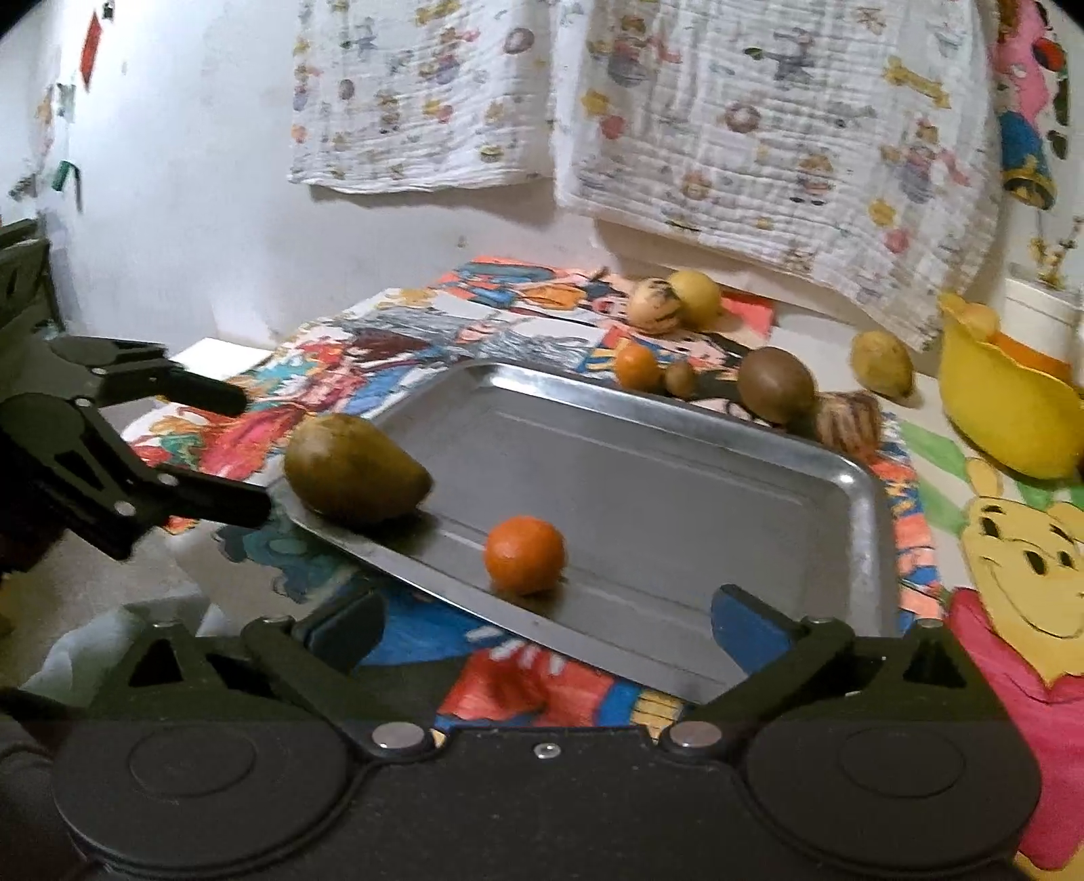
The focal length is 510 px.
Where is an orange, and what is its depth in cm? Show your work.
Location: (525, 549)
Edge pixels: (484, 562), (563, 547)
Size in the image = sqrt((563 - 484)**2 + (562 - 547)**2) = 80 px
Real size ~ 3.3 cm
Depth = focal length * real size / size in the image = 510 * 3.3 / 80 = 21.0 cm
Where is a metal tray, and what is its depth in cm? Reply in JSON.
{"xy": [671, 500], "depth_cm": 26.9}
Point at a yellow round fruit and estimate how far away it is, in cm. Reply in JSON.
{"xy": [702, 298], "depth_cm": 45.9}
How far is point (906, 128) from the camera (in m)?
0.30
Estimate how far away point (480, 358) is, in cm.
37.6
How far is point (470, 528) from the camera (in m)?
0.25
